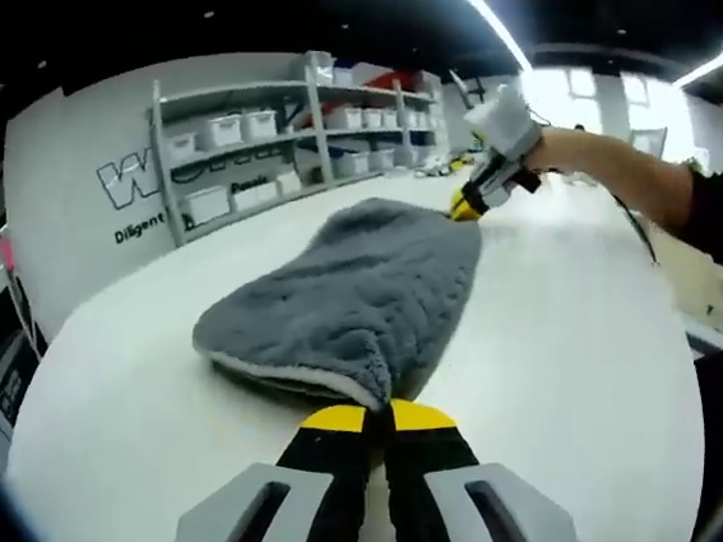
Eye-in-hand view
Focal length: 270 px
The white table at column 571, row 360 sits 5 inches from the camera.
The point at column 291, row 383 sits 5 inches from the camera.
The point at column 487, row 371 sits 5 inches from the camera.
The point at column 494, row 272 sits 9 inches from the camera.
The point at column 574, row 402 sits 4 inches from the camera.
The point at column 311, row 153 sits 121 inches from the camera.
